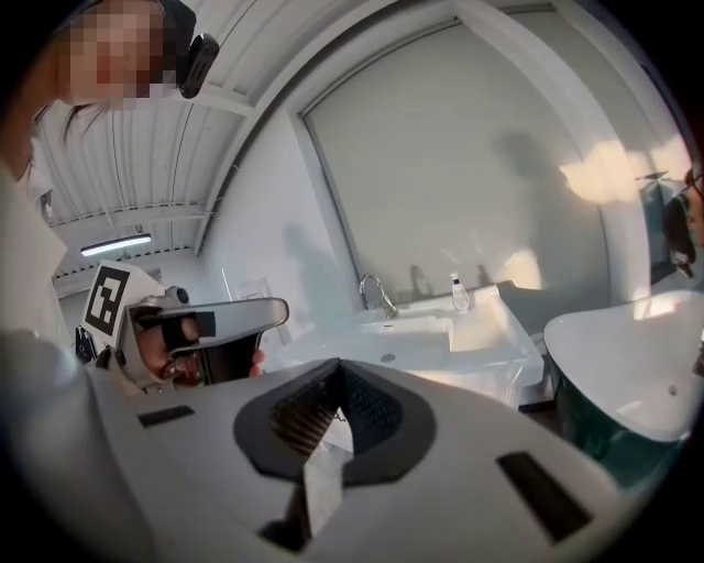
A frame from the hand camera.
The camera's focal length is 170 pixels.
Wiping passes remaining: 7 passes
- Camera distance of the vanity at (440, 335) (mm)?
= 568
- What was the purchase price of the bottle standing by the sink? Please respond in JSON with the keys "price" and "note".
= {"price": null, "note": "The price cannot be determined from the photo."}
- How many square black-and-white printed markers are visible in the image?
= One marker
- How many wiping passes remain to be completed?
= There are 7 wiping passes remaining.
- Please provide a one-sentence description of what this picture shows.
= A wide-angle view from a gripper shows a bright room with a white sink unit, a bathtub with a dark green exterior, and people partly visible at the edges.
- Say the depth of the point at (399, 321). Report lengths in mm.
= 722
